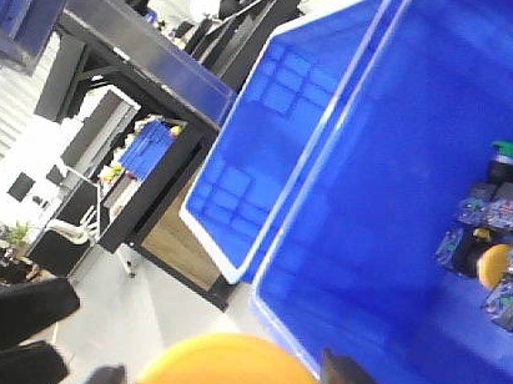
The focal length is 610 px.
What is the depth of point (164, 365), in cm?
10.7
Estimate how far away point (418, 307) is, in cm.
57.1
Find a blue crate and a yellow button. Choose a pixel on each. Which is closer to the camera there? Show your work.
Blue crate: pixel (311, 65), depth ~ 94.9 cm
Yellow button: pixel (494, 262), depth ~ 47.7 cm
Comparison: 47.7 < 94.9
Answer: yellow button
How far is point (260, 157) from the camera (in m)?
0.983
